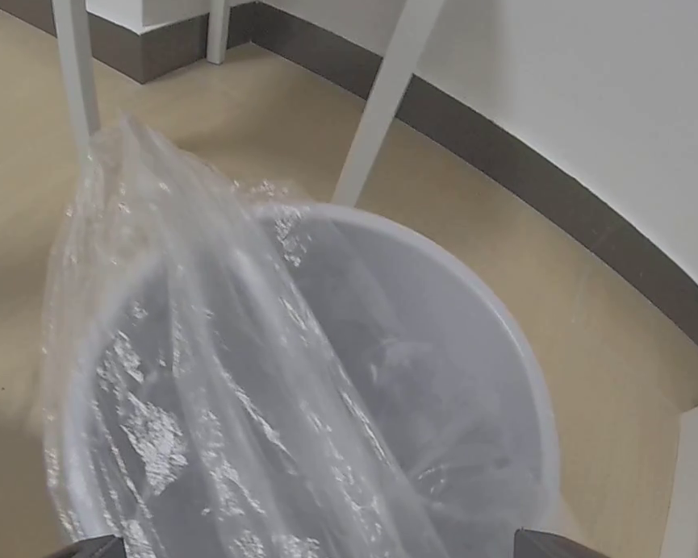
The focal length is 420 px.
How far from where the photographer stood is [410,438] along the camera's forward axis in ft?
0.767

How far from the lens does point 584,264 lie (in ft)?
2.330

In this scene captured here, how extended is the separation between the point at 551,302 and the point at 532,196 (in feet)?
0.738

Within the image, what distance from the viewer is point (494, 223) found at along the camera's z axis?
0.688 m

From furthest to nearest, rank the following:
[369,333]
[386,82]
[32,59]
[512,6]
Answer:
[32,59], [512,6], [386,82], [369,333]

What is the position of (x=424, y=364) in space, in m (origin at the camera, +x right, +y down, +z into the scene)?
(0.046, 0.050, 0.244)

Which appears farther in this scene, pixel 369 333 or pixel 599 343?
pixel 599 343

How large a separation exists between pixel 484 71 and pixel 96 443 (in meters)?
0.740

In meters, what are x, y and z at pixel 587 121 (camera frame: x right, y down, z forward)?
(0.383, -0.259, 0.617)

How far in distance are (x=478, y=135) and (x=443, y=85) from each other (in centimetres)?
10.7

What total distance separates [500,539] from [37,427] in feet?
1.286

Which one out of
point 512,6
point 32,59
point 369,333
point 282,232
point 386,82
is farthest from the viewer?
point 32,59

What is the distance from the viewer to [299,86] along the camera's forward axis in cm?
76.5

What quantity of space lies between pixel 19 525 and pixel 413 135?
2.654 ft

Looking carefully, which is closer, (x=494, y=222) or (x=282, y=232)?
(x=282, y=232)

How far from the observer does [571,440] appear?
48.6 cm

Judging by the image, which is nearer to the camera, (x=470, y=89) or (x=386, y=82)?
(x=386, y=82)

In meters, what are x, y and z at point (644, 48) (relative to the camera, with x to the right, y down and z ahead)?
(0.427, -0.341, 0.503)

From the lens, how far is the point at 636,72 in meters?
0.530

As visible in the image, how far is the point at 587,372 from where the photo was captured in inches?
22.17

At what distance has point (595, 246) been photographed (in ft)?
2.389

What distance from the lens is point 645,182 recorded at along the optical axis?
616 millimetres
